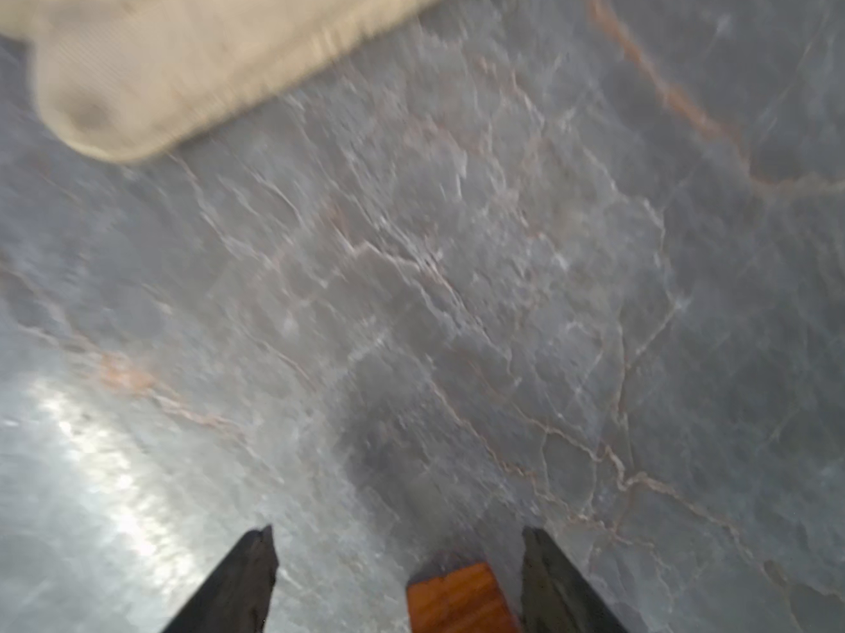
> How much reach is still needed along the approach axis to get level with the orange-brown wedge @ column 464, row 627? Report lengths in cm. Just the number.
0.6
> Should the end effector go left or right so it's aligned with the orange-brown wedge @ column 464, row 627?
right
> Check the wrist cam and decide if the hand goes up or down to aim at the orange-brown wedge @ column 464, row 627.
down
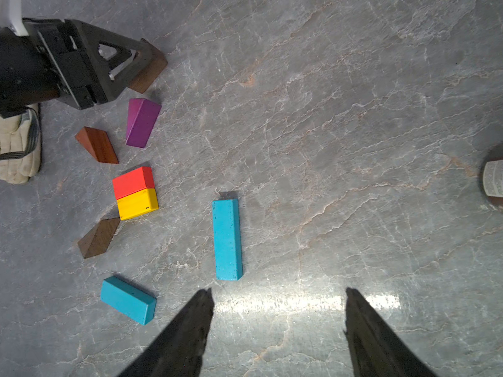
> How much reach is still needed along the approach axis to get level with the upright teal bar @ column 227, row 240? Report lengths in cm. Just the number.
13.7
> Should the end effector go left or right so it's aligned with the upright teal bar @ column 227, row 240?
left
